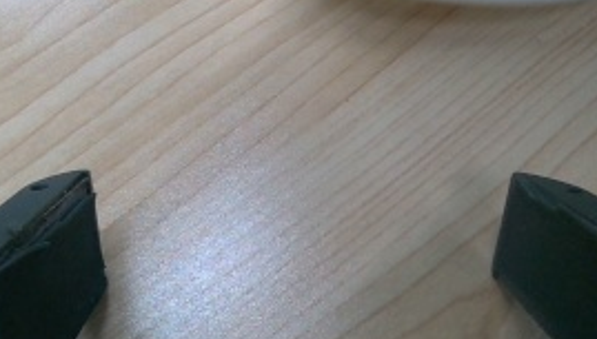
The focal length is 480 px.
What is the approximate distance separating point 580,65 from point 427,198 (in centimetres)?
6.1

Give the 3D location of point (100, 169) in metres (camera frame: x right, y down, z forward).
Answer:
(-0.046, 0.000, 0.109)

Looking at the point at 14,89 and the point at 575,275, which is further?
the point at 14,89

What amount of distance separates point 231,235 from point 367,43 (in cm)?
6.5

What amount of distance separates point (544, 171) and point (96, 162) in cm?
10.5

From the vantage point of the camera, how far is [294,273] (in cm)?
10.0

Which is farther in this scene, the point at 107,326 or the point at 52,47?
the point at 52,47

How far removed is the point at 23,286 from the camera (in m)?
0.064

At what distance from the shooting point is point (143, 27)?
13.0 centimetres

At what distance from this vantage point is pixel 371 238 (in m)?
0.106

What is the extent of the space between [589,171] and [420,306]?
0.055 meters

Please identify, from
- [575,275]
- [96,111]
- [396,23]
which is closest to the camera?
[575,275]

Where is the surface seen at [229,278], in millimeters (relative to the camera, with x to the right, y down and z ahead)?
(-14, 23, 99)

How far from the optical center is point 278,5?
0.137 m

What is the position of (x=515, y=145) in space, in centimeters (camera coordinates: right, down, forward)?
(5.2, -0.6, 12.0)

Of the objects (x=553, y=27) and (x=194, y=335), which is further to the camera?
(x=553, y=27)

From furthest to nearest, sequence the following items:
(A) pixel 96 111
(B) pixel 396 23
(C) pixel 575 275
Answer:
(B) pixel 396 23 → (A) pixel 96 111 → (C) pixel 575 275

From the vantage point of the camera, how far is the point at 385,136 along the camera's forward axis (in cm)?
11.9

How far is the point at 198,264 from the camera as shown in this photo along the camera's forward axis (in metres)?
0.100

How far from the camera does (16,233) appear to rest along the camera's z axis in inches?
2.59

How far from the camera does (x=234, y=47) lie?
0.422 feet

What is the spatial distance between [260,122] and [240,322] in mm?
48

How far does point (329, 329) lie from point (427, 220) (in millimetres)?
33
